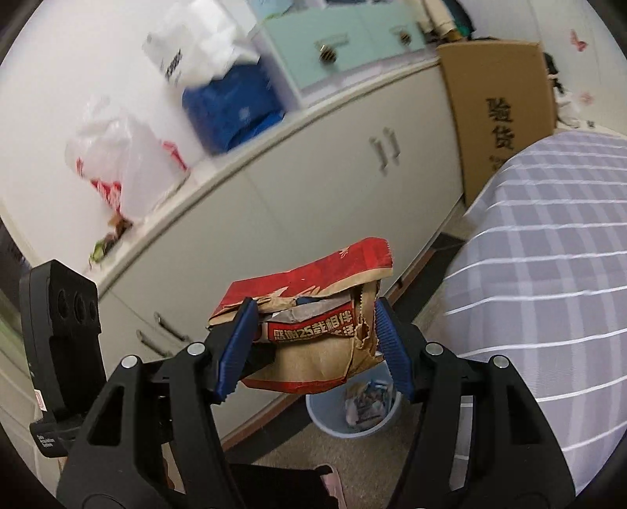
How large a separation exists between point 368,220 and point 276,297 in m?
0.619

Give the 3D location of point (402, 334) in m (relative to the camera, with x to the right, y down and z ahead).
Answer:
(0.032, 0.033, 0.080)

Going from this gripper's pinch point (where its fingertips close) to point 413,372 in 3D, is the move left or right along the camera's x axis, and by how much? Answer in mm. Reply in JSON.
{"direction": "right", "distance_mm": 30}

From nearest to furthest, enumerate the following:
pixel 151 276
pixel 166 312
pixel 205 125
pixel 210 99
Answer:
pixel 151 276 → pixel 166 312 → pixel 210 99 → pixel 205 125

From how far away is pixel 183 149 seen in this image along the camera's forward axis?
2.470 feet

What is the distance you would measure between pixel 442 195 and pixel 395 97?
51.8 cm

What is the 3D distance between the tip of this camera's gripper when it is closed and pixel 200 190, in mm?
385

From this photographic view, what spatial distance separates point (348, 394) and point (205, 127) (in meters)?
0.927

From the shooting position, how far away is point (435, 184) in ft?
2.880

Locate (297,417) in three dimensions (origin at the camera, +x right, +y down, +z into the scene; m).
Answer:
(-0.065, 0.652, 0.729)

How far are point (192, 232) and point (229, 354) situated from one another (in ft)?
1.370

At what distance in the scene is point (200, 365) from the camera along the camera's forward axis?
0.220 ft

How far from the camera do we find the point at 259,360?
11.5 centimetres

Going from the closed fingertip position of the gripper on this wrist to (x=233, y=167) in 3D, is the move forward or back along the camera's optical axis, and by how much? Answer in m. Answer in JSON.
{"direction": "forward", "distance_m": 0.310}

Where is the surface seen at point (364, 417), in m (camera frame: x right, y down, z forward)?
(0.157, 0.549, 0.600)

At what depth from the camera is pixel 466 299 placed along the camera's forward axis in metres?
0.143

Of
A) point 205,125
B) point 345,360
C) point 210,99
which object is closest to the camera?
point 345,360

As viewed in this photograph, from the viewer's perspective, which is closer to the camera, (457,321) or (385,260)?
(385,260)

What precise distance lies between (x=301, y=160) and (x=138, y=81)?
0.729 meters

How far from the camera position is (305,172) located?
53.6 cm

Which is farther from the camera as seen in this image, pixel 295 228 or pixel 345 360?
pixel 295 228

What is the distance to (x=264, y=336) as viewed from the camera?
11.5 cm

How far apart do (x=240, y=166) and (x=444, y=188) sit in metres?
0.870

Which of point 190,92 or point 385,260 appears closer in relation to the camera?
point 385,260

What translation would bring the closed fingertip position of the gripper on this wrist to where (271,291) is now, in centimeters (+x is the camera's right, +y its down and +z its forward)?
(-2.5, -1.0, 0.1)

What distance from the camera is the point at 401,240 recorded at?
84.9 centimetres

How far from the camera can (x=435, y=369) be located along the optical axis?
6.2 centimetres
